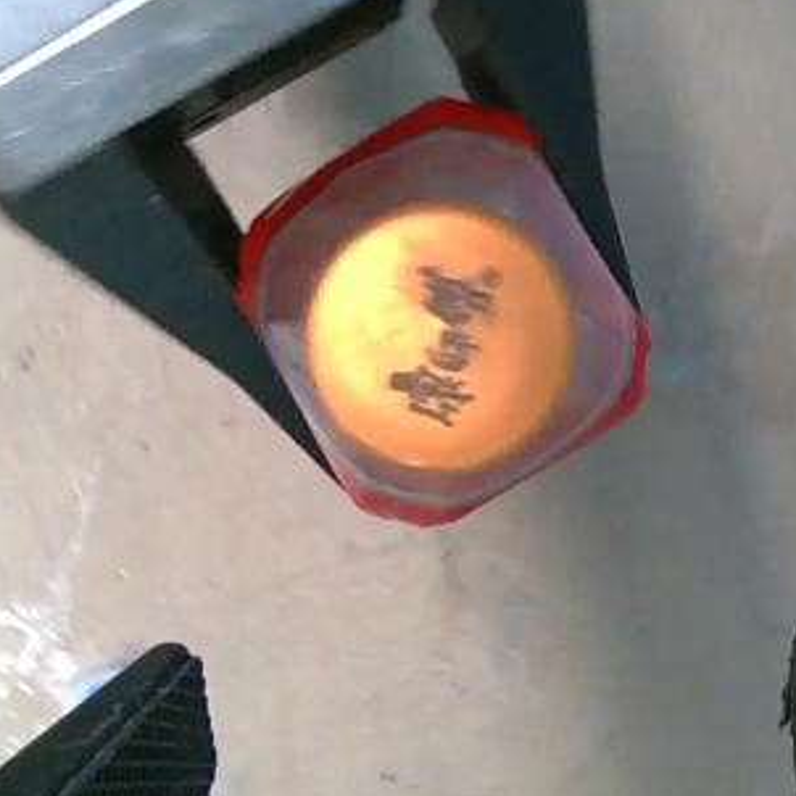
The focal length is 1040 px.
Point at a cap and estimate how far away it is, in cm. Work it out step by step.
Pixel: (438, 317)
Endpoints: (307, 337), (573, 337)
Size in the image = 573 - 307 = 266 px
Physical size ≈ 2.7 cm
Distance from the camera = focal length · physical size / size in the image = 1040 · 2.7 / 266 = 10.6 cm
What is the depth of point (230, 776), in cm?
31.4
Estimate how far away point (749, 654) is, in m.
0.369
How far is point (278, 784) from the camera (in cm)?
31.8
